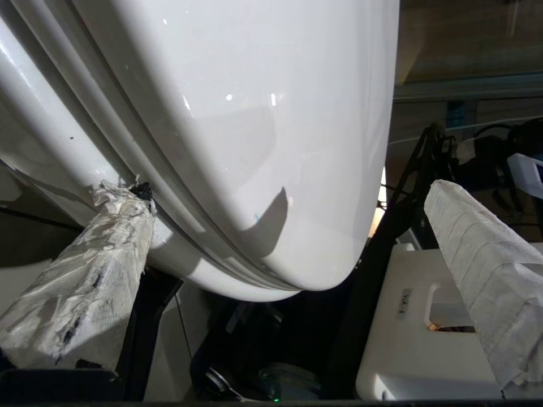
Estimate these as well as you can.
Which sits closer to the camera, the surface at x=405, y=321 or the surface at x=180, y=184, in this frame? surface at x=180, y=184
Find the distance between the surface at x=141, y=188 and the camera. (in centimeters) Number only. 13.1
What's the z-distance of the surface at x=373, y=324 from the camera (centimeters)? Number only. 37.9
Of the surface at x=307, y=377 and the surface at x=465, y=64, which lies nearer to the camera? surface at x=307, y=377
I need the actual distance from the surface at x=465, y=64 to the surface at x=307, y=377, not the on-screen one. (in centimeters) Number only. 122.3
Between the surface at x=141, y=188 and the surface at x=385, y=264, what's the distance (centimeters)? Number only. 37.4
